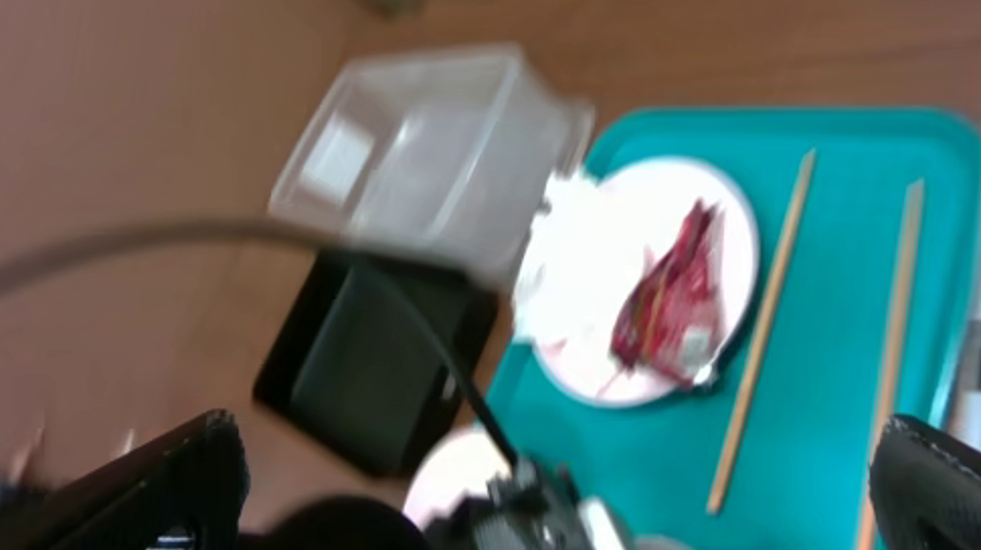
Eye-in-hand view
Which way sideways should the teal tray at <640, 451> move so that it sits halfway across the photo horizontally?
left
Identify the direction, left or right, in which the small white plate at <664, 182> must move to be horizontally centred in the picture.
left
In the image, should the small white plate at <664, 182> move up or down to reach the teal tray at <640, 451>?
down
